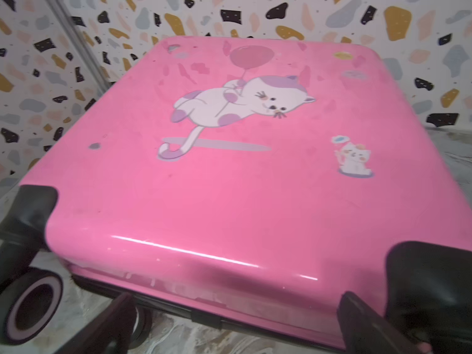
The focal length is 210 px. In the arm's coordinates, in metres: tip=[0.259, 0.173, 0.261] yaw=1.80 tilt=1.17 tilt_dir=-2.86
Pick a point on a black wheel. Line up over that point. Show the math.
Black wheel: pixel (23, 309)
Where the gripper would land: (255, 338)
Offset right in the picture ~ -0.184 m
Offset up in the picture ~ 0.013 m
Picture right, in the arm's axes = (cos(yaw), sin(yaw)) = (cos(1.80), sin(1.80)) = (-0.227, 0.974)
Picture up, in the arm's axes = (-sin(yaw), cos(yaw)) = (-0.974, -0.227)
Move = offset right * picture right + offset up * picture up = -0.184 * (-0.227, 0.974) + 0.013 * (-0.974, -0.227) = (0.029, -0.182) m
New position = tip + move = (0.259, 0.173) + (0.029, -0.182) = (0.288, -0.009) m
Distance to move = sqrt(0.029**2 + (-0.182)**2) = 0.184 m
Lined up before the move (within 0.02 m)? 0.184 >= 0.02, so no
